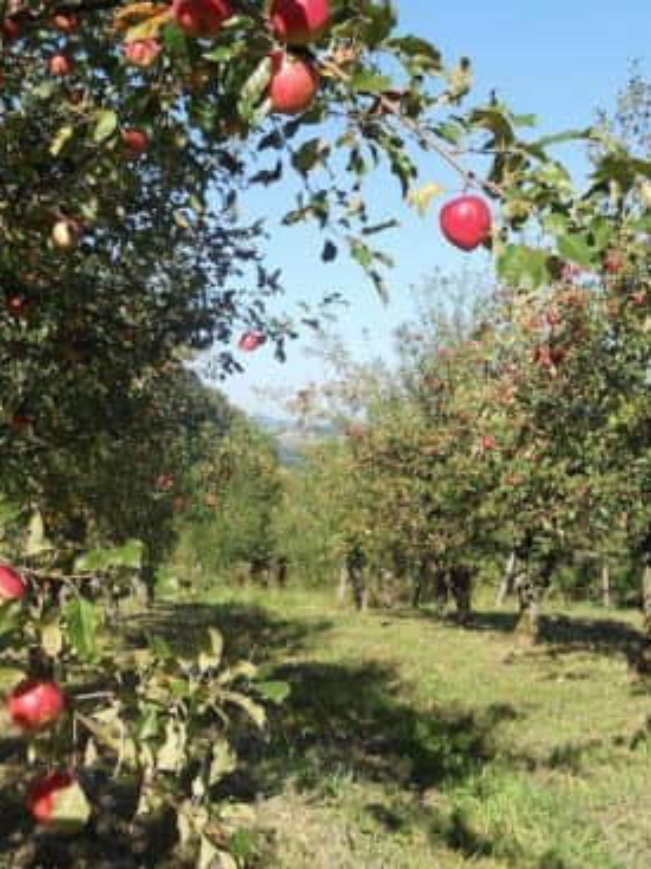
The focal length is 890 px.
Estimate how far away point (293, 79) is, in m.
1.82
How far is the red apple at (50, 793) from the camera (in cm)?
207.0
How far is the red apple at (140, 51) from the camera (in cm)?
231.3
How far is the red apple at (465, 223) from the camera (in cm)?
191.4
